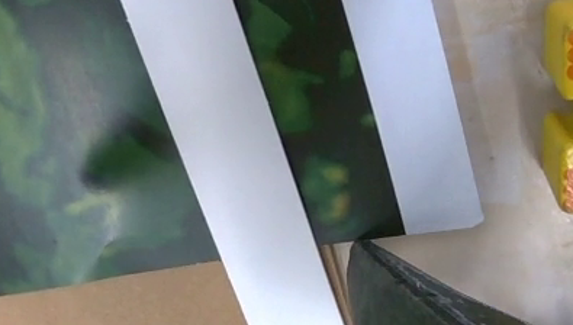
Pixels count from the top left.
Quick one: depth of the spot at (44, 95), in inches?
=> I'd estimate 6.1 inches.
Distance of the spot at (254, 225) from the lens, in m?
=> The camera is 0.157 metres from the spot at (254, 225).
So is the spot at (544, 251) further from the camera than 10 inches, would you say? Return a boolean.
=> false
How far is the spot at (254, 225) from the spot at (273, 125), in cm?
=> Estimated: 2.7 centimetres.
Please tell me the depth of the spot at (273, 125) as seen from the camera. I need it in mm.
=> Close to 146 millimetres.
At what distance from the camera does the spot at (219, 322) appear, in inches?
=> I'd estimate 6.7 inches.
